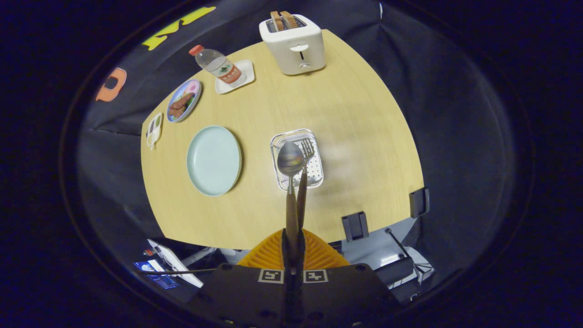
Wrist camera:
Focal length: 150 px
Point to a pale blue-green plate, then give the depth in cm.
214,159, 35.9cm
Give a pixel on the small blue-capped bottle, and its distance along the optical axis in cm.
not visible
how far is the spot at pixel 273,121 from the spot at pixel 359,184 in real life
26.4cm
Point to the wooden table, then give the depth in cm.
355,119, 30.7cm
